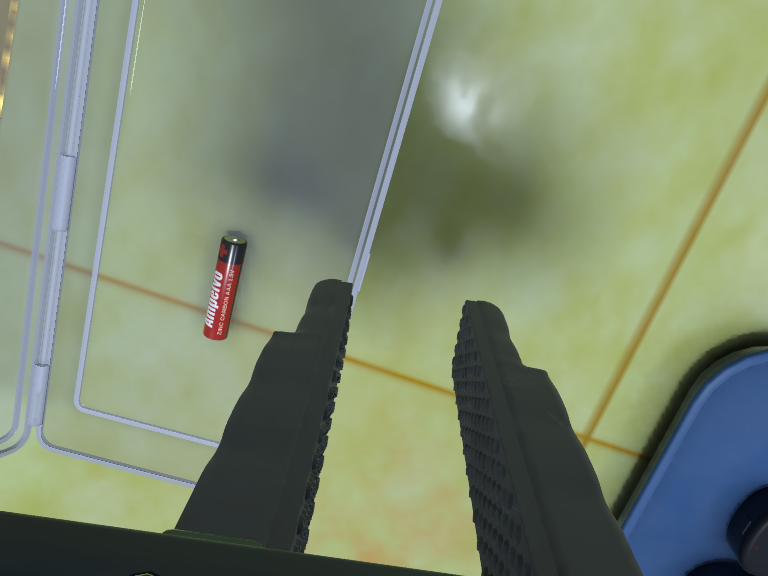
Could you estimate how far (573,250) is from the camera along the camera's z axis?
0.28m

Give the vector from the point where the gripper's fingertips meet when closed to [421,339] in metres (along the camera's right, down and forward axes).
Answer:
(0.010, 0.010, 0.087)

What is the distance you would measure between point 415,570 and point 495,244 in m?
0.21

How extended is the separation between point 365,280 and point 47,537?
0.22 meters

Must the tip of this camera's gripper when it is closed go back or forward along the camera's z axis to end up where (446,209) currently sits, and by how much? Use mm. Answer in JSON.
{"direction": "forward", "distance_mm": 68}

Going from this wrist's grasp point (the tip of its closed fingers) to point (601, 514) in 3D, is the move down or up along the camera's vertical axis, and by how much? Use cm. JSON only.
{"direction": "down", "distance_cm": 2.4}

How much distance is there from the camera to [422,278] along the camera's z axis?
0.29 meters

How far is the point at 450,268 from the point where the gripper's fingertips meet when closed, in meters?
0.08

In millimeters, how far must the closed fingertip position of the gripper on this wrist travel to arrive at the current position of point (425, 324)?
86

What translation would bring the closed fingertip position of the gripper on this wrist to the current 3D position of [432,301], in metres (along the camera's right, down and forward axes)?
(0.015, -0.006, 0.081)

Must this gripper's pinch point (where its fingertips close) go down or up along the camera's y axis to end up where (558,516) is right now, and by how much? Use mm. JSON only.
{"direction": "down", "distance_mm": 23}

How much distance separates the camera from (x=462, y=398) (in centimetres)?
17.7

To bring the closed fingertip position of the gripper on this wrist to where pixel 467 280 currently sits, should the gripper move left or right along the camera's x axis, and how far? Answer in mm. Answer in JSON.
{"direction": "right", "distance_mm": 29}

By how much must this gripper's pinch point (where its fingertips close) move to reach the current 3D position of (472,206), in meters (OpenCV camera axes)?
(0.030, -0.045, 0.067)

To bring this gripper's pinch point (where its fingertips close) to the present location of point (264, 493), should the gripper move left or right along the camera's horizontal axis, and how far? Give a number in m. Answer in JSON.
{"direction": "left", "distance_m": 0.023}

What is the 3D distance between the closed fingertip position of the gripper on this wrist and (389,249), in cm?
7.9

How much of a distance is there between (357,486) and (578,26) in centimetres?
21.8

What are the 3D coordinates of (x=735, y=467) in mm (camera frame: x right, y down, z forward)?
(157, 80, 307)

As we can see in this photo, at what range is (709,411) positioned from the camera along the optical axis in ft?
0.98

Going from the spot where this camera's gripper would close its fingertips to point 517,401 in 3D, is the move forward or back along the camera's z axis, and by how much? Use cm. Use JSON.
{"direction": "back", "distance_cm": 6.6}
